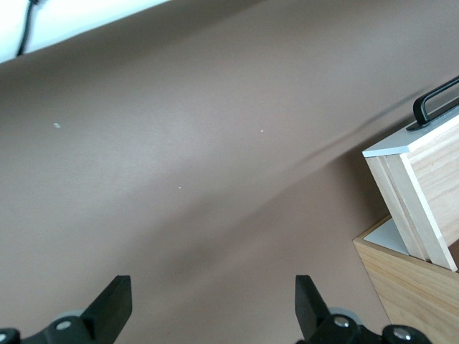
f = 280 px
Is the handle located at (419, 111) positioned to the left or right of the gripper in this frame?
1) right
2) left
1) right
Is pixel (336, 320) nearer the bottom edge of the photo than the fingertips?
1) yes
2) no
1) yes
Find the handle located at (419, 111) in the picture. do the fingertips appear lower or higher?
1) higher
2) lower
2) lower
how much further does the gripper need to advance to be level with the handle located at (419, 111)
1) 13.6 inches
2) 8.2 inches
2) 8.2 inches
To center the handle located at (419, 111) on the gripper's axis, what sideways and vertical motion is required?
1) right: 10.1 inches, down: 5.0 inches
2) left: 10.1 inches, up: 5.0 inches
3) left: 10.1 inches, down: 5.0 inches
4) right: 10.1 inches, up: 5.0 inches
4) right: 10.1 inches, up: 5.0 inches
